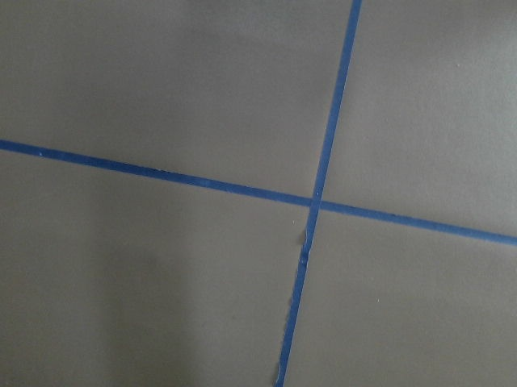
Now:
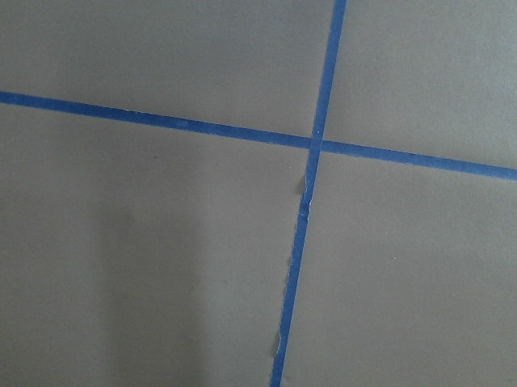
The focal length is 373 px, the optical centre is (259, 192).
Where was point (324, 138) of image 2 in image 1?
[322, 199]
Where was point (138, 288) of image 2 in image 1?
[158, 322]
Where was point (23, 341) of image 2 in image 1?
[49, 368]
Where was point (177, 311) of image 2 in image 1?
[190, 344]
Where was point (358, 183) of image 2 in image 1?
[349, 237]
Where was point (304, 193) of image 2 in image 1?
[304, 243]
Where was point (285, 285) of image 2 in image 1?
[285, 322]
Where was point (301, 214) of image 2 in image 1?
[301, 261]
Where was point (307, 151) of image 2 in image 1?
[308, 208]
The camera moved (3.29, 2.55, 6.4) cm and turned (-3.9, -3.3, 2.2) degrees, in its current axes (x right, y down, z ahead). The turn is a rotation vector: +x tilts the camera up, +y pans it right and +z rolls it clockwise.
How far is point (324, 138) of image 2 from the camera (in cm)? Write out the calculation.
Same point in image 1: (322, 199)
Lens distortion: small
Corrected for the turn = (322, 199) rotated by (3.9, 3.3, -2.2) degrees = (344, 171)
Disparity in y = 171 - 138 = 33 px
Pixels from centre = 171 - 192 = -21 px
Depth = (focal length * move down - pixels from centre * move ahead) / disparity = (373 * 2.55 - (-21) * 6.4) / 33 = (951.15 - (-134.4)) / 33 = 1085.55 / 33 = 32.9 cm
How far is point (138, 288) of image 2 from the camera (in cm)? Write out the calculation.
Same point in image 1: (158, 322)
Lens distortion: small
Corrected for the turn = (158, 322) rotated by (3.9, 3.3, -2.2) degrees = (187, 296)
Disparity in x = 187 - 138 = 49 px
Pixels from centre = 187 - 259 = -72 px
Depth = (focal length * move right - pixels from centre * move ahead) / disparity = (373 * 3.29 - (-72) * 6.4) / 49 = (1227.17 - (-460.8)) / 49 = 1687.97 / 49 = 34.4 cm
